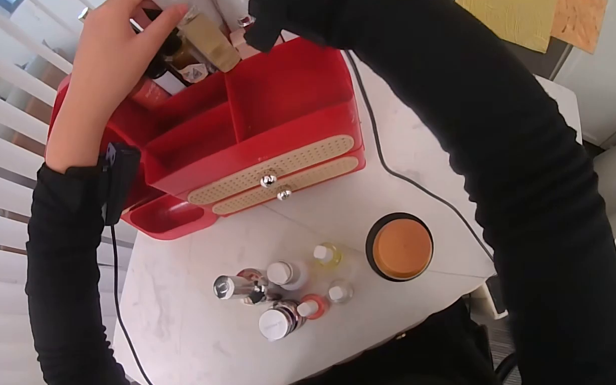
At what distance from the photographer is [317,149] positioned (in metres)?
0.32

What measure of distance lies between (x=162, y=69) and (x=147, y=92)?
0.03 m

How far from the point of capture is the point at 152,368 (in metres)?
0.41

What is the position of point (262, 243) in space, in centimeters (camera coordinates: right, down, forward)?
(-6.4, 7.2, 42.6)

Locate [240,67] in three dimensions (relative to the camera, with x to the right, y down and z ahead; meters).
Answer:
(-0.069, -0.133, 0.299)

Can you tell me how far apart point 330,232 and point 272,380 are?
8.82 inches

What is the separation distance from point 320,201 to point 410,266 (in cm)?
17.4

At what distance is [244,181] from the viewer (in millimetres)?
336

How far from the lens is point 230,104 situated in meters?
0.28

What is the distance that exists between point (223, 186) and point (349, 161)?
0.498 ft

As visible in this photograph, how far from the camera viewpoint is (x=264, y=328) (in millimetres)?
319

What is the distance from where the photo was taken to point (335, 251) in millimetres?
365

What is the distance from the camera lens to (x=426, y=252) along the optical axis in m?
0.29

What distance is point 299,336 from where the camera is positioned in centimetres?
37.7

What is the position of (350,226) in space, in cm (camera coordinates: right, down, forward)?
(5.6, 4.4, 40.2)

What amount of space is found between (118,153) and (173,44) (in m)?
0.13

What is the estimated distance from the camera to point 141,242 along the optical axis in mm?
477
